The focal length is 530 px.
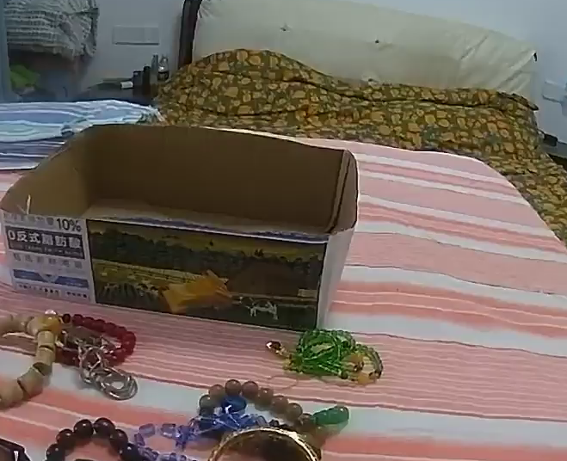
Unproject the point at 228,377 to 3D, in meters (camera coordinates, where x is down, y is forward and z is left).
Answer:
(0.101, 0.356, 0.039)

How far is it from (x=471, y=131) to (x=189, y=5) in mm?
1461

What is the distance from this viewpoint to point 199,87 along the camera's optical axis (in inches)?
87.33

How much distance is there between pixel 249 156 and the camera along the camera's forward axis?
556 millimetres

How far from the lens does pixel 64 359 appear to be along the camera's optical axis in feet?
1.150

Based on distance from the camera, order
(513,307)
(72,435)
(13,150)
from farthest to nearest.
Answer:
(13,150) → (513,307) → (72,435)

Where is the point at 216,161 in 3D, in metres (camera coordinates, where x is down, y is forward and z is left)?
(-0.075, 0.561, 0.072)

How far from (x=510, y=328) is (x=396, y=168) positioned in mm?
422

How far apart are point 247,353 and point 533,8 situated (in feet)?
8.901

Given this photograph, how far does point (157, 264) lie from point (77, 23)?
2414 mm

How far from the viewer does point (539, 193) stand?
1.705 m

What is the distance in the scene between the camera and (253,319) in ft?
1.336

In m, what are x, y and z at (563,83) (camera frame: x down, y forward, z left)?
(-0.853, 2.527, -1.497)

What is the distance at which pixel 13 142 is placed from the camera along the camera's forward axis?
2.198 feet

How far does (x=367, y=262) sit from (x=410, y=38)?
83.84 inches

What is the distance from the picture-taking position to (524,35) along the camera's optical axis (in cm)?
244.4

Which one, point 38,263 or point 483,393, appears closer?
point 483,393

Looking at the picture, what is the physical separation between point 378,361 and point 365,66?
2.206 metres

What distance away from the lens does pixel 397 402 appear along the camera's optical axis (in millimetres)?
343

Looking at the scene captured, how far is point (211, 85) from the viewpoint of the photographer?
7.252 feet

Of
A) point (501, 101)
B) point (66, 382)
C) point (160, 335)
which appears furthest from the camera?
point (501, 101)

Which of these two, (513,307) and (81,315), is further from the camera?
(513,307)

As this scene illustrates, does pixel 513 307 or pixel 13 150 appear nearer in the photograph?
pixel 513 307
